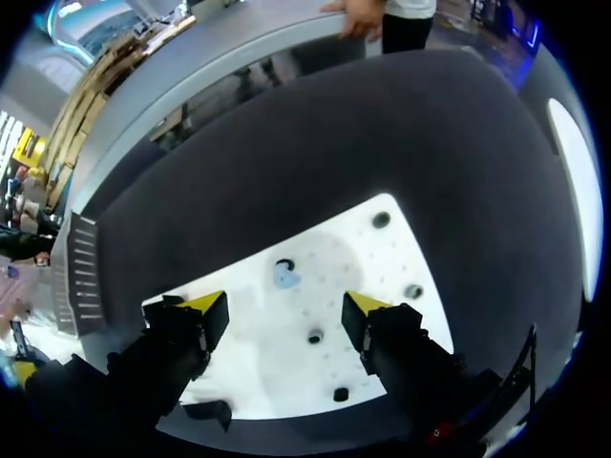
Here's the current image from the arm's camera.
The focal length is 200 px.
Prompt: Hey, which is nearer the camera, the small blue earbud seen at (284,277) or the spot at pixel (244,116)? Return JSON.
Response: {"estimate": "small blue earbud seen at (284,277)"}

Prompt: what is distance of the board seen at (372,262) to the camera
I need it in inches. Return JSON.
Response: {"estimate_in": 5.5}

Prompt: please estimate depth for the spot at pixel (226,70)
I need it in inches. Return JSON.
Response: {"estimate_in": 12.2}

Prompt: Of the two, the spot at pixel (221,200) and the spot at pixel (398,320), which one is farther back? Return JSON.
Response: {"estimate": "spot at pixel (221,200)"}

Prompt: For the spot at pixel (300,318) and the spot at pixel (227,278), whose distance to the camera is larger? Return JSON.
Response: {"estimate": "spot at pixel (227,278)"}

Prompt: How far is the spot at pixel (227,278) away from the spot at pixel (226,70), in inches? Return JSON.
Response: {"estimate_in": 15.7}

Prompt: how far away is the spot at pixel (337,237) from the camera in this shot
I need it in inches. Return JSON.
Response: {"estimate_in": 5.9}

